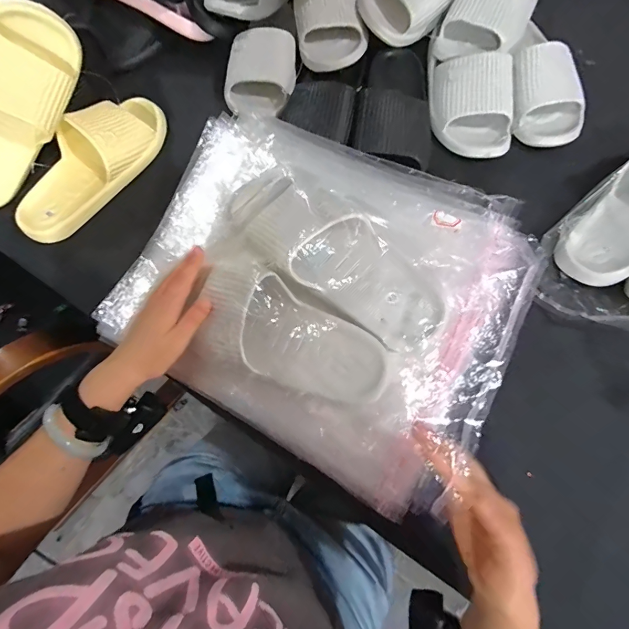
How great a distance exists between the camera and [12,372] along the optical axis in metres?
0.612

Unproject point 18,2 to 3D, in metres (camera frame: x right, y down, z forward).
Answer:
(-0.345, -0.364, 0.429)

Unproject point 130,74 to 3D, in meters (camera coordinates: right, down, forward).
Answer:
(-0.318, -0.415, 0.638)

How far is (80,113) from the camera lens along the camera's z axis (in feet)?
1.694

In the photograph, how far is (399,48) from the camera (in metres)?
0.589

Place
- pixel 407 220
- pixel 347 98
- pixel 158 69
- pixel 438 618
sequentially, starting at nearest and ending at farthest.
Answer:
pixel 438 618 → pixel 407 220 → pixel 347 98 → pixel 158 69

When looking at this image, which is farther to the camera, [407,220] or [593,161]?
[593,161]

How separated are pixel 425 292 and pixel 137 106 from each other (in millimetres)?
511

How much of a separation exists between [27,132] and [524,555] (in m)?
0.707

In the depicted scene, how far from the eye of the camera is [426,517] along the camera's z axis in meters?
0.423

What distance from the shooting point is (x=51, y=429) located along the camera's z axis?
0.364 metres

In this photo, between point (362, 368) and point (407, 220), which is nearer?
point (362, 368)

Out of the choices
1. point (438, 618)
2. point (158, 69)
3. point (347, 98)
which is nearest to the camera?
point (438, 618)

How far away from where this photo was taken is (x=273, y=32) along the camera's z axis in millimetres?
543

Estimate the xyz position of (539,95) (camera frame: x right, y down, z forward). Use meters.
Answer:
(0.322, -0.313, 0.527)

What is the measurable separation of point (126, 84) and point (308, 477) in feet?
2.481

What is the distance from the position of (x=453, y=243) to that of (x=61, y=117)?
52.7 centimetres

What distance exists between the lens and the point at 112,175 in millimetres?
514

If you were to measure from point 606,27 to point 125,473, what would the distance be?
1.562m

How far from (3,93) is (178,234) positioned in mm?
278

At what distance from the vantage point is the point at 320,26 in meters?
0.555

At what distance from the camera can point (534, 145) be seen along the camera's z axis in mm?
537

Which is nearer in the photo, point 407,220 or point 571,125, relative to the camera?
point 407,220
